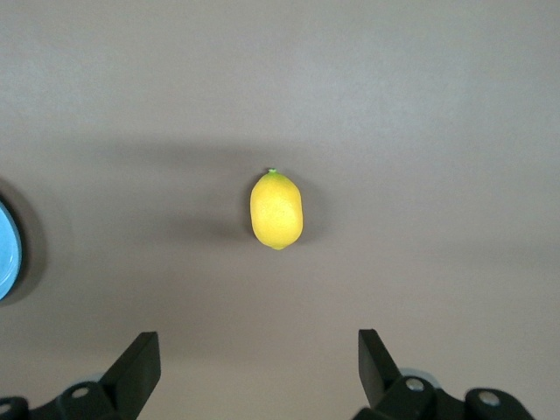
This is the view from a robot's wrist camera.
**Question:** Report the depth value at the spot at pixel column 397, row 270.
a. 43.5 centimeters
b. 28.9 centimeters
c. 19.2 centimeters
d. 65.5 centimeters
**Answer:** a

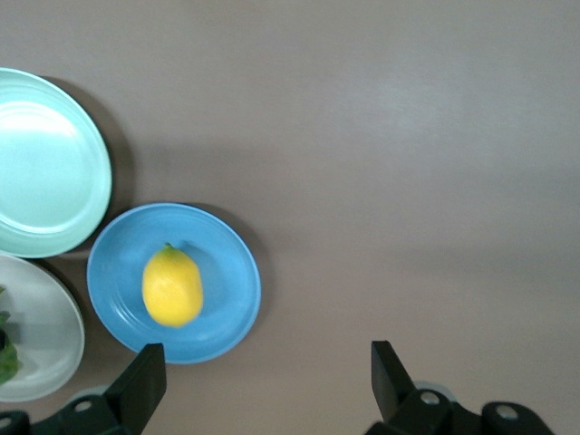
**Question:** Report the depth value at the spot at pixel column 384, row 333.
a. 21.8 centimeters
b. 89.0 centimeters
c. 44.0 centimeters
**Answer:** c

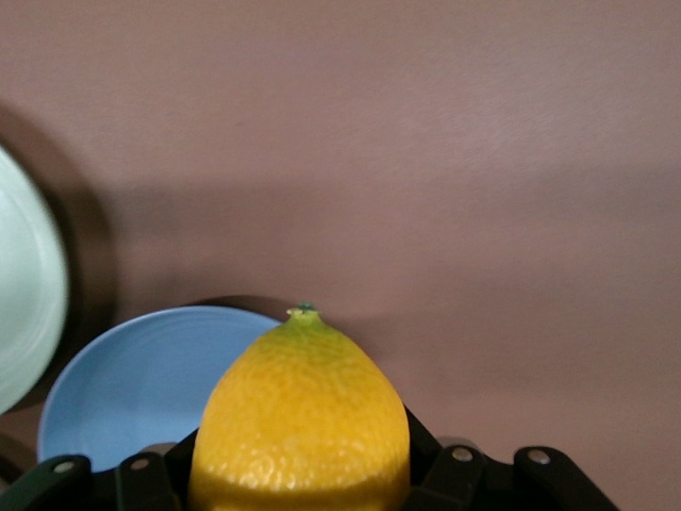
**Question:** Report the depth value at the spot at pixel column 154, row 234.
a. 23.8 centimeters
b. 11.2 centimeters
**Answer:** a

